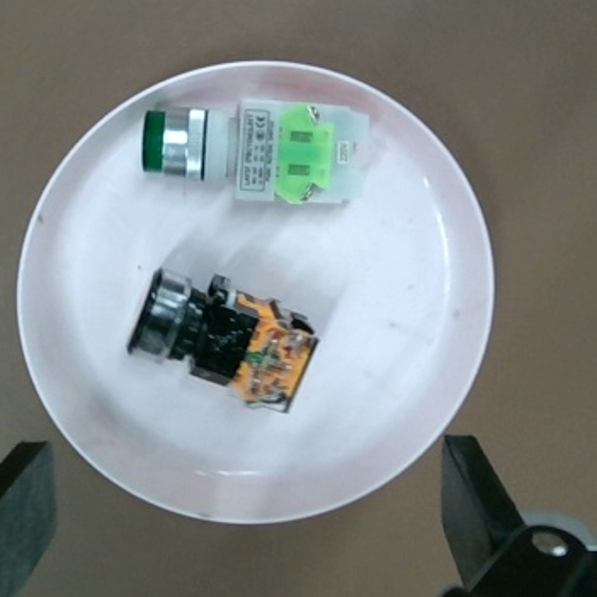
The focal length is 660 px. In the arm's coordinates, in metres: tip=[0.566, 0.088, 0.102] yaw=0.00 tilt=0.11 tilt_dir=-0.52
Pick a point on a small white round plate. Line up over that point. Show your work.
Small white round plate: at (386, 269)
Going straight down, the gripper lands at: (243, 342)
Error right in the picture ≈ 0.061 m
Error up in the picture ≈ 0.018 m
Picture right, in the arm's axes = (cos(yaw), sin(yaw)) = (cos(0.00), sin(0.00)) = (1.000, 0.000)
Picture up, in the arm's axes = (-sin(yaw), cos(yaw)) = (0.000, 1.000)
Move = error right · picture right + error up · picture up = 0.061 · (1.000, 0.000) + 0.018 · (0.000, 1.000) = (0.061, 0.018) m
New position = tip + move = (0.566, 0.088) + (0.061, 0.018) = (0.627, 0.106) m
Length of the move = √(0.061² + 0.018²) = 0.064 m
Lined up already (within 0.02 m)? 0.064 ≥ 0.02, so no
